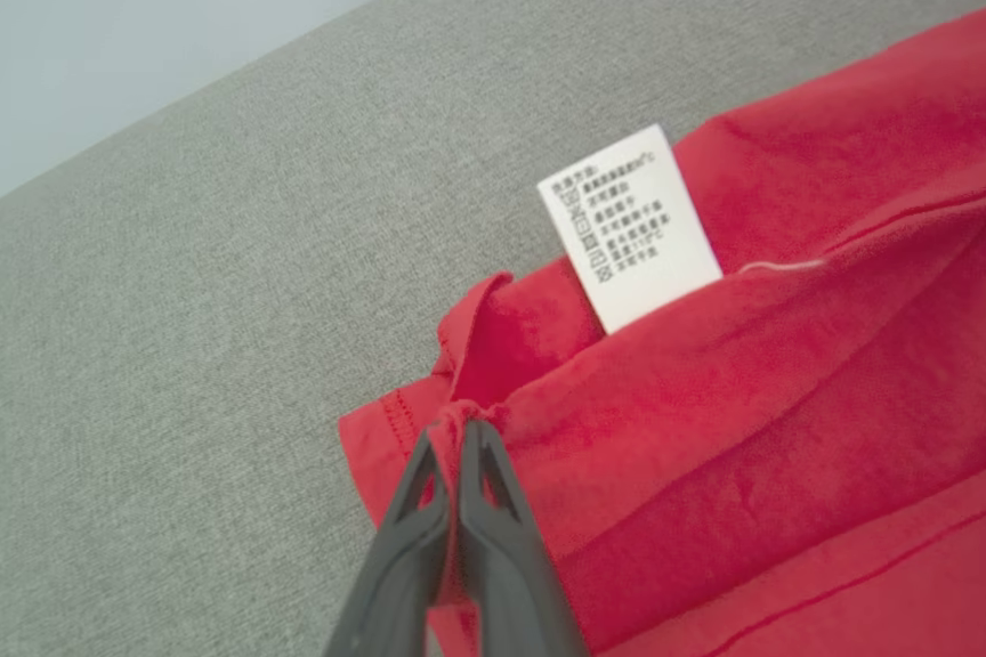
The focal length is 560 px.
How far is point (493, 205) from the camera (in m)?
0.177
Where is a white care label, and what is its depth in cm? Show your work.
Pixel: (619, 204)
Edges: (570, 257), (690, 201)
Size in pixels = sqrt((690 - 570)^2 + (257 - 201)^2) = 132 px
Real size: about 2.5 cm
Depth = focal length * real size / size in pixels = 560 * 2.5 / 132 = 10.6 cm
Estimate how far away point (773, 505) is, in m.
0.115
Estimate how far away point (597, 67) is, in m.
0.198
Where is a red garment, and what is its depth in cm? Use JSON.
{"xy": [847, 467], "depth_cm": 11.5}
